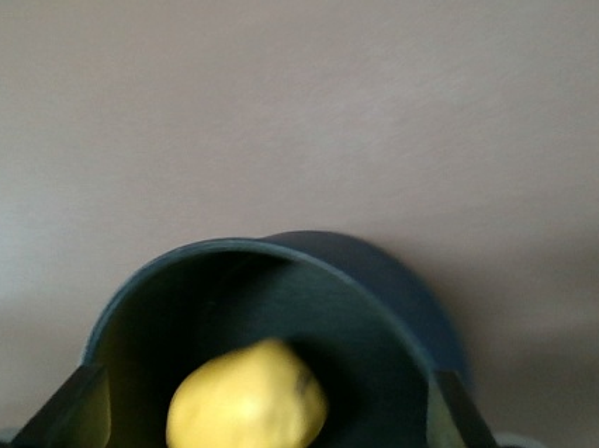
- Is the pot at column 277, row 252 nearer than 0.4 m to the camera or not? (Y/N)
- Y.
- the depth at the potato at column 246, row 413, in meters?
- About 0.247 m.
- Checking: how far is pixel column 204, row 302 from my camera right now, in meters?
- About 0.301 m.
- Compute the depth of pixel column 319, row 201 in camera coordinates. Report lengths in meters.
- About 0.290 m.
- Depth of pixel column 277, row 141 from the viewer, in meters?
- About 0.296 m.
